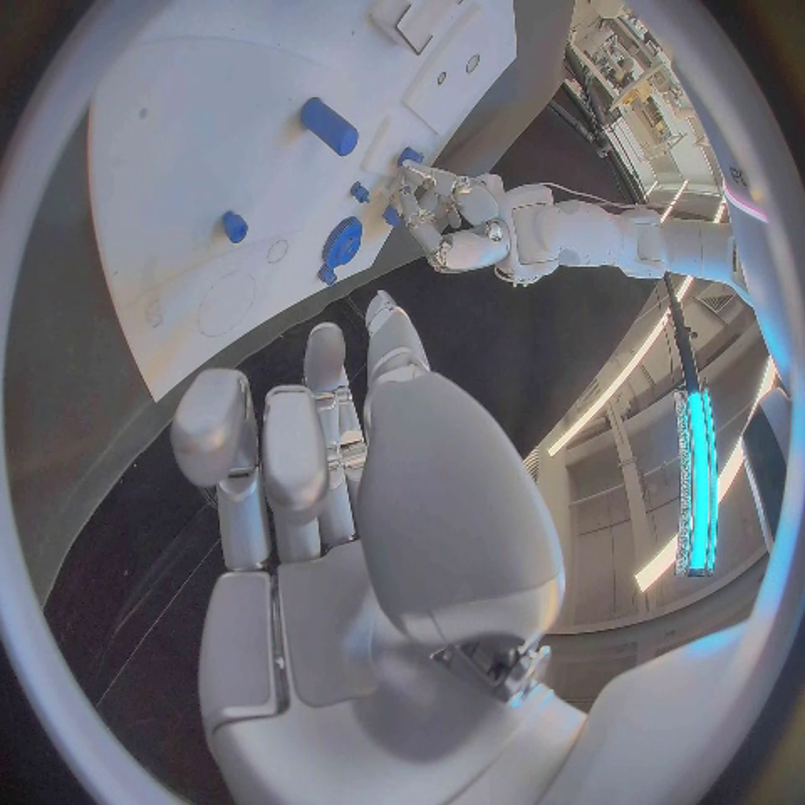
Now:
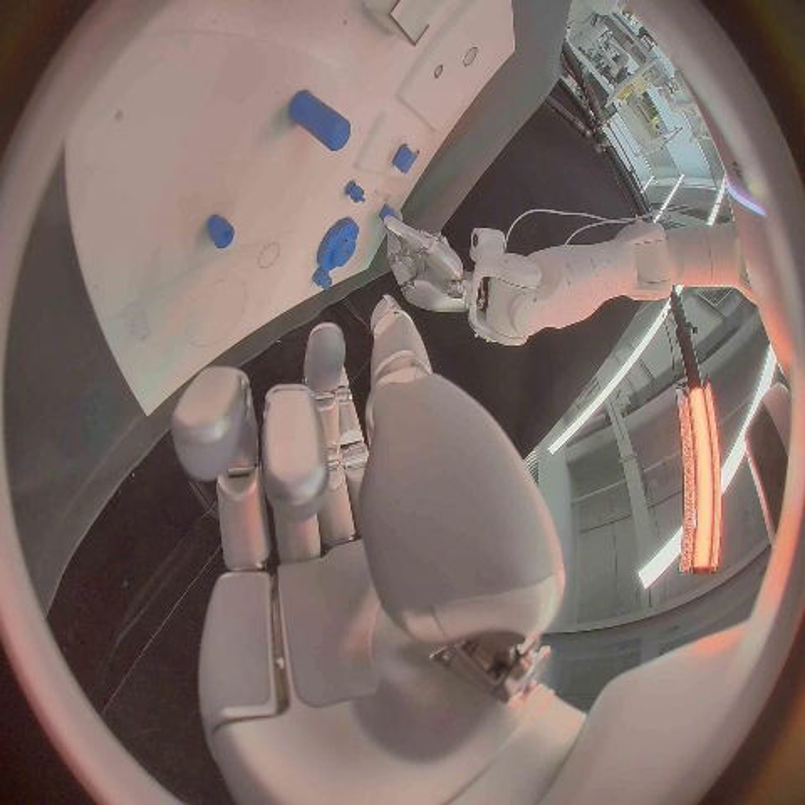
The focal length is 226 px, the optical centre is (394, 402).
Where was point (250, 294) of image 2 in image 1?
[259, 288]
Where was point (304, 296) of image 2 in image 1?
[309, 291]
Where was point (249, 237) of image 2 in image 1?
[260, 233]
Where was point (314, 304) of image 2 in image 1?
[318, 300]
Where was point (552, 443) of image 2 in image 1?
[552, 445]
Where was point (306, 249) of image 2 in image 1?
[312, 246]
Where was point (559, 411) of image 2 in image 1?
[559, 413]
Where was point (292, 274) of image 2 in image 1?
[299, 270]
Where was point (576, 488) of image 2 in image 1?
[574, 491]
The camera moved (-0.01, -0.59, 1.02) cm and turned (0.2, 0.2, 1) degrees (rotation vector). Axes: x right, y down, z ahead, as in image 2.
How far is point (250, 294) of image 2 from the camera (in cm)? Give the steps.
In image 1: (259, 288)
Lens distortion: too large to triangulate
Depth by eye ≈ 18.3 cm
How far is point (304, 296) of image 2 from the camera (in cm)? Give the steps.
In image 1: (309, 291)
Lens distortion: too large to triangulate
Depth by eye ≈ 28.1 cm
